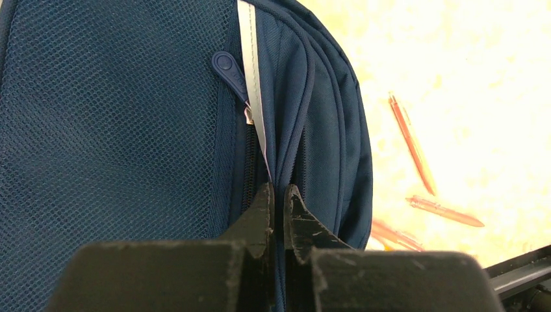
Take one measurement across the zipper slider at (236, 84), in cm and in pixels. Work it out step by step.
True size: about 4.3 cm
Opposite edges: (216, 52), (251, 108)
Size in the image = sqrt((251 - 216)^2 + (108 - 52)^2) = 66 px
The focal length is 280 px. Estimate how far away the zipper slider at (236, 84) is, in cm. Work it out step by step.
Depth = focal length * true size / size in the image = 280 * 4.3 / 66 = 18.2 cm
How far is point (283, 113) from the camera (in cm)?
16.7
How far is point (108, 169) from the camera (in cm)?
15.7
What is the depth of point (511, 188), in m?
0.419
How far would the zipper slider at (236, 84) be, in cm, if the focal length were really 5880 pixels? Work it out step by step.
Depth = focal length * true size / size in the image = 5880 * 4.3 / 66 = 383.1 cm
